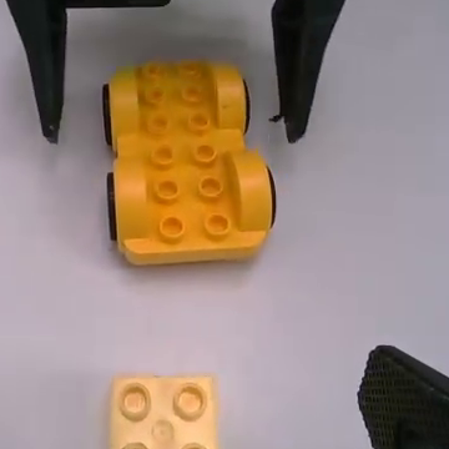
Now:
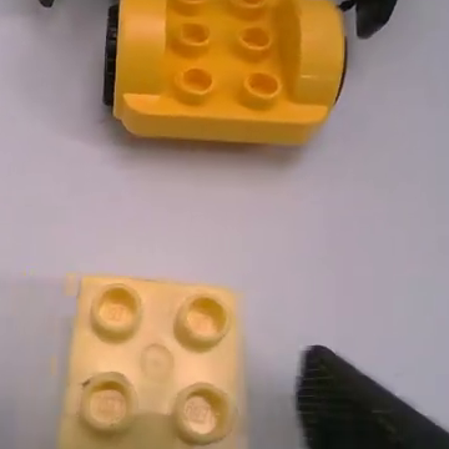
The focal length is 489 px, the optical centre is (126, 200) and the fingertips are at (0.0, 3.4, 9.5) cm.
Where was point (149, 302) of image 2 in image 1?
[154, 393]
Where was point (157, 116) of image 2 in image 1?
[149, 253]
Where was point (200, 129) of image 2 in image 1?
[179, 256]
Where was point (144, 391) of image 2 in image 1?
out of view
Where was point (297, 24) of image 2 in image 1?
[236, 175]
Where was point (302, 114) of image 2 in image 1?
[248, 239]
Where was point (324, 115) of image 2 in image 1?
[265, 236]
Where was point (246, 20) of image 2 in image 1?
[204, 168]
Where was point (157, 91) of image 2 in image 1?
[147, 236]
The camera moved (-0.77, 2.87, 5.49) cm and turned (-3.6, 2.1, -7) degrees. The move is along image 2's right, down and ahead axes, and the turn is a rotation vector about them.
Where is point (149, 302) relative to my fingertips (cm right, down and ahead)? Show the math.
Match in image 1: (154, 393)
Lens distortion: small
With the camera's turn undone = (154, 393) rotated by (3.6, -2.1, 7) degrees = (114, 359)
Shift in y = 359 - 302 = 57 px
Pixels from centre = 359 - 200 = 159 px
Depth = (focal length * move down - pixels from centre * move ahead) / shift = (489 * 2.87 - 159 * 5.49) / 57 = (1403.43 - 872.91) / 57 = 530.52 / 57 = 9.3 cm
Right of the camera = (x - centre x) * depth / focal length = (149 - 126) * 9.3 / 489 = 0.4 cm
Down from the camera = (y - centre y) * depth / focal length = (302 - 200) * 9.3 / 489 = 1.9 cm
Offset = (right, down, depth) - fingertips = (0.4, 1.9, 9.3) - (0.0, 3.4, 9.5) = (0.4, -1.5, -0.2) cm
Between the fingers? maybe
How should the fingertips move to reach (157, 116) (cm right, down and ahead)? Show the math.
Match in image 1: (149, 253)
Lens distortion: small
With the camera's turn undone = (149, 253) rotated by (3.6, -2.1, 7) degrees = (126, 223)
Shift in y = 223 - 116 = 107 px
Pixels from centre = 223 - 200 = 23 px
Depth = (focal length * move down - pixels from centre * move ahead) / shift = (489 * 2.87 - 23 * 5.49) / 107 = (1403.43 - 126.27) / 107 = 1277.16 / 107 = 11.9 cm
Right of the camera = (x - centre x) * depth / focal length = (157 - 126) * 11.9 / 489 = 0.8 cm
Down from the camera = (y - centre y) * depth / focal length = (116 - 200) * 11.9 / 489 = -2.0 cm
Offset = (right, down, depth) - fingertips = (0.8, -2.0, 11.9) - (0.0, 3.4, 9.5) = (0.8, -5.4, 2.4) cm
Between the fingers? no
